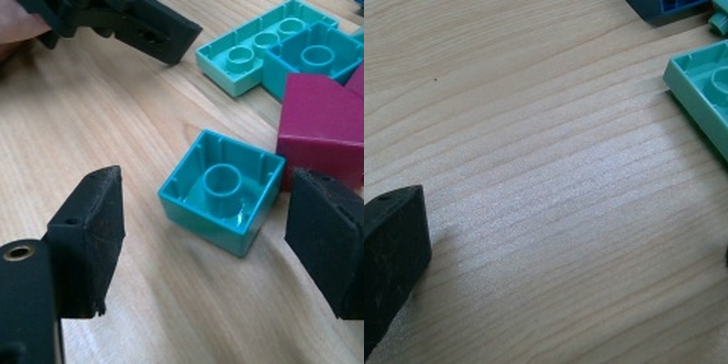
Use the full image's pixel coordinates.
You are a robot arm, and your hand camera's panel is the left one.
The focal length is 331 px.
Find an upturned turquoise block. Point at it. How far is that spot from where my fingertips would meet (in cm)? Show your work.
Where the fingertips would meet: pixel (206, 200), depth ≈ 11.2 cm
Upturned turquoise block: pixel (223, 188), depth ≈ 11.9 cm
Ahead = object depth − fingertip depth = 11.9 − 11.2 = 0.7 cm
Right of the fingertips ≈ 0.7 cm
Down from the fingertips ≈ -0.4 cm
Distance = √(ahead² + right² + down²) = √(0.7² + 0.7² + (-0.4)²) = 1.1 cm
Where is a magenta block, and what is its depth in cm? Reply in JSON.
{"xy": [331, 128], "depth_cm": 10.4}
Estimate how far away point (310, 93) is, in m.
0.114
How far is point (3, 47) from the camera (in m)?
0.193
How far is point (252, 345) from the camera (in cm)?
10.1
